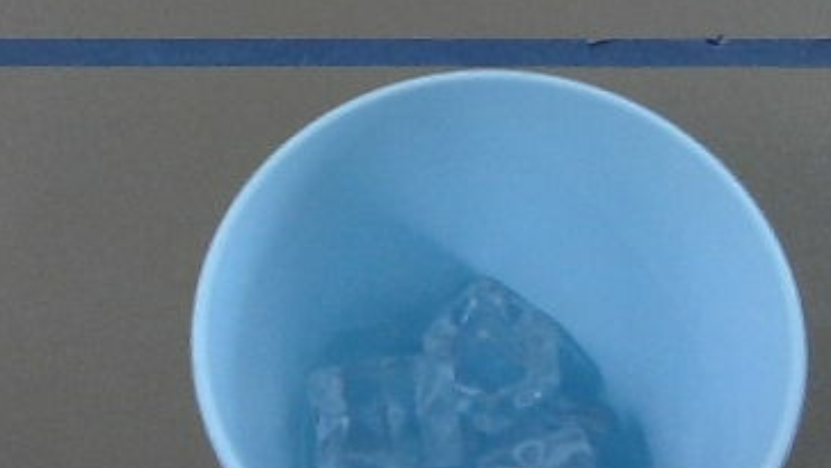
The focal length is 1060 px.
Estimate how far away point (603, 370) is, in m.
0.18
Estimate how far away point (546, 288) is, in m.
0.19
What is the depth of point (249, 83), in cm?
27.0
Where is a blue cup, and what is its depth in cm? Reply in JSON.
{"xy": [535, 183], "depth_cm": 17.2}
